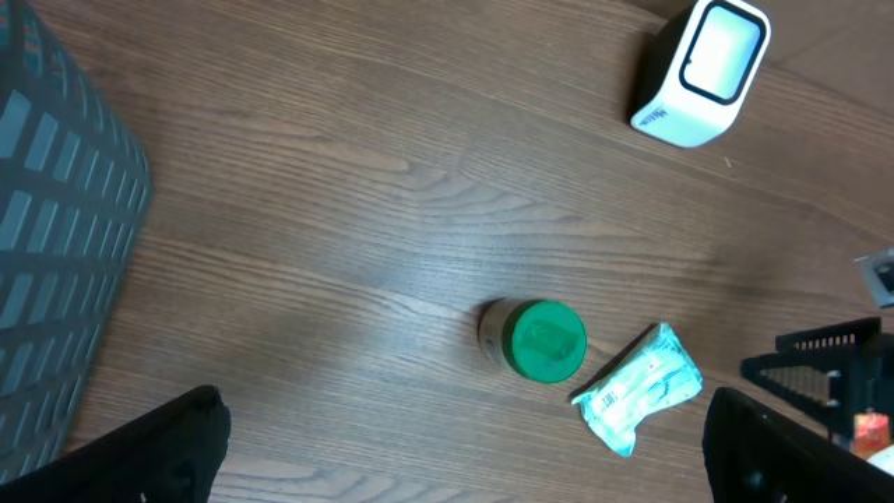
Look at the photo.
Which way must you shift to be aligned with the grey basket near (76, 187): left or right? Format: JSON
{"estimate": "left"}
Forward gap along the tool axis between gripper tips and the grey basket, in millimetres? Format: JSON
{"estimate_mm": 156}
